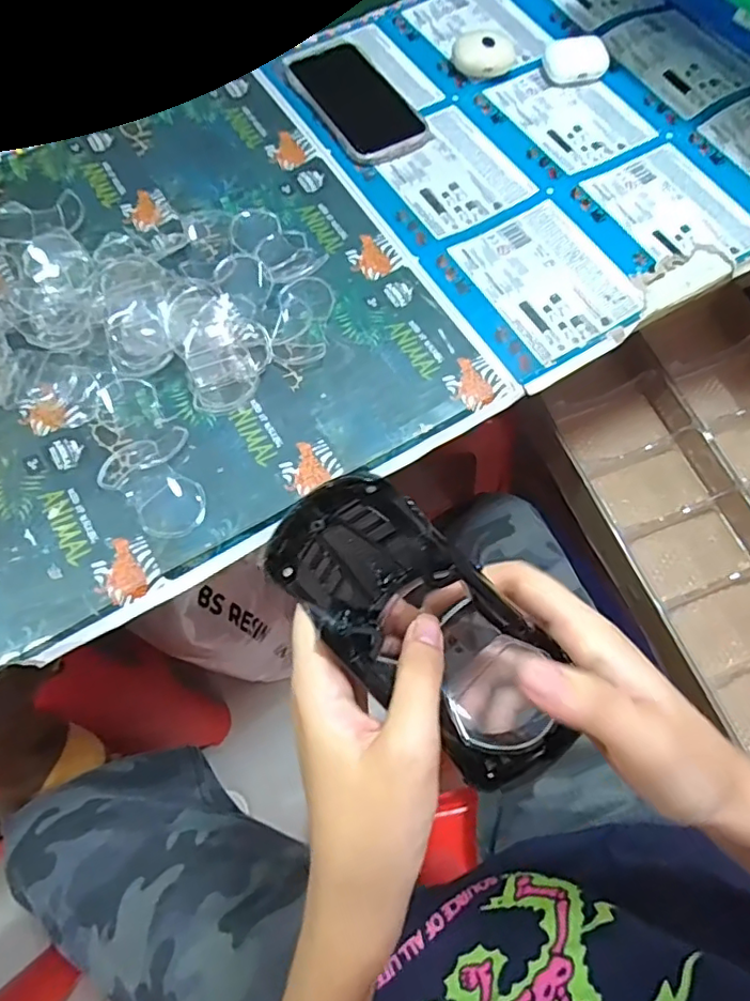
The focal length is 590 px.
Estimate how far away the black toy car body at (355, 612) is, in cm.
23.3
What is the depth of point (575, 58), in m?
0.552
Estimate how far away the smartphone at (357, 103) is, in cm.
54.9
